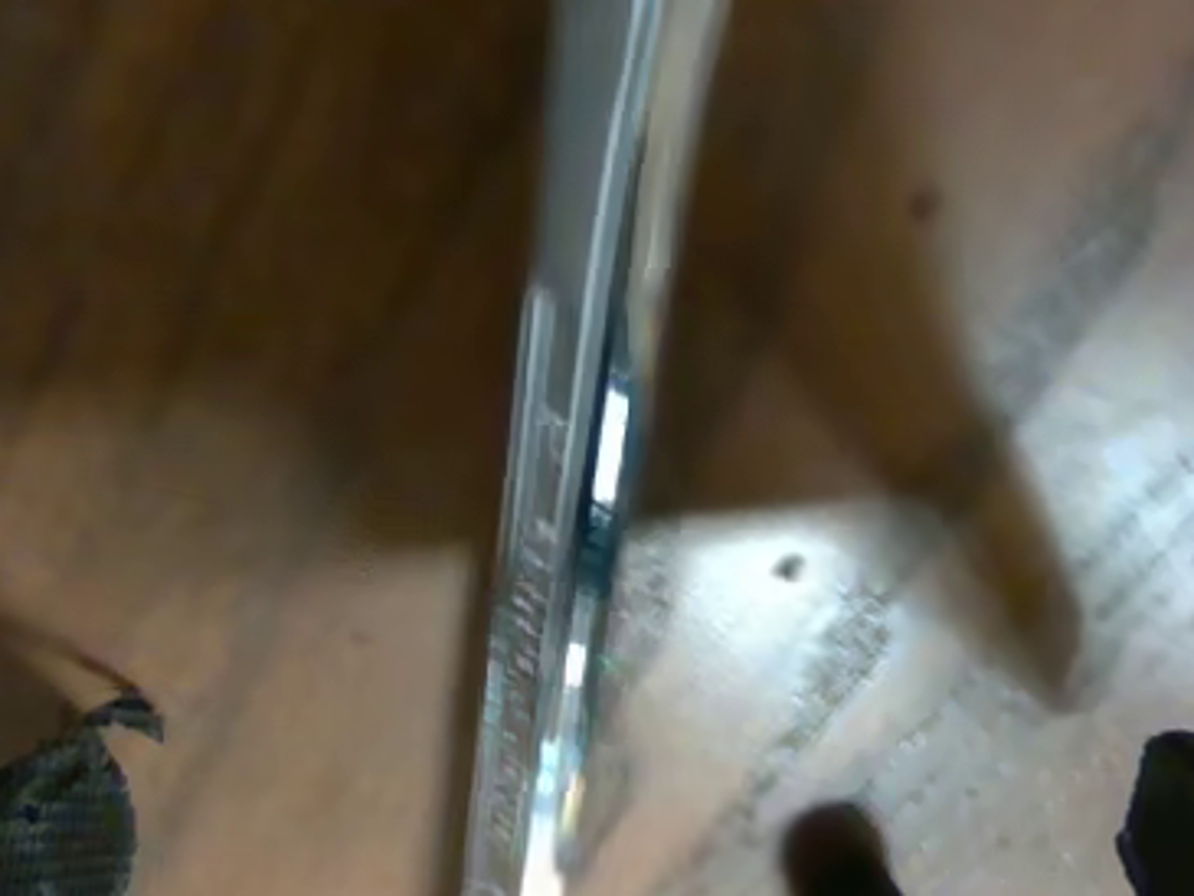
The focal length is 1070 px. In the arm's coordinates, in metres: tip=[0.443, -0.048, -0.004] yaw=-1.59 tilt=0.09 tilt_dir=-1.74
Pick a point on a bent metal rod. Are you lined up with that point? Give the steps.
Bent metal rod: at (580, 439)
Going straight down, the gripper lands at: (609, 764)
Gap right in the image ≈ -0.003 m
Gap up in the image ≈ 0.036 m
Image right, in the arm's axes = (cos(yaw), sin(yaw)) = (cos(-1.59), sin(-1.59)) = (-0.019, -1.000)
Image up, in the arm's axes = (-sin(yaw), cos(yaw)) = (1.000, -0.019)
Move = gap right · image right + gap up · image up = -0.003 · (-0.019, -1.000) + 0.036 · (1.000, -0.019) = (0.036, 0.002) m
New position = tip + move = (0.443, -0.048) + (0.036, 0.002) = (0.479, -0.046) m
Length of the move = √(0.036² + 0.002²) = 0.036 m
Lined up (within 0.02 m)? 0.036 ≥ 0.02, so no
